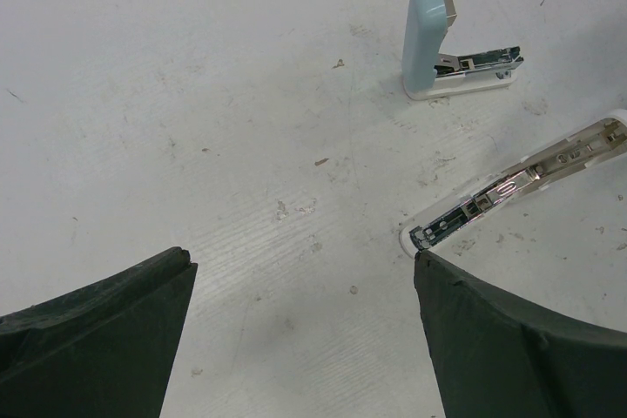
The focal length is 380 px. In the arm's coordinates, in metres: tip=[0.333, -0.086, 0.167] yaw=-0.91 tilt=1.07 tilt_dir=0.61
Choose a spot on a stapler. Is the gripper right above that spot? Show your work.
Stapler: pixel (488, 71)
Going straight down, the gripper lands at: (290, 269)
Gap right in the image: about 0.169 m
Gap up in the image: about 0.173 m
Image right, in the arm's axes = (cos(yaw), sin(yaw)) = (cos(-0.91), sin(-0.91)) = (0.614, -0.790)
Image up, in the arm's axes = (-sin(yaw), cos(yaw)) = (0.790, 0.614)
Move = gap right * image right + gap up * image up = 0.169 * (0.614, -0.790) + 0.173 * (0.790, 0.614) = (0.240, -0.027) m
Goal = tip + move = (0.333, -0.086) + (0.240, -0.027) = (0.573, -0.113) m
Length of the move = sqrt(0.240^2 + (-0.027)^2) = 0.242 m
Lined up (within 0.02 m)? 0.242 >= 0.02, so no
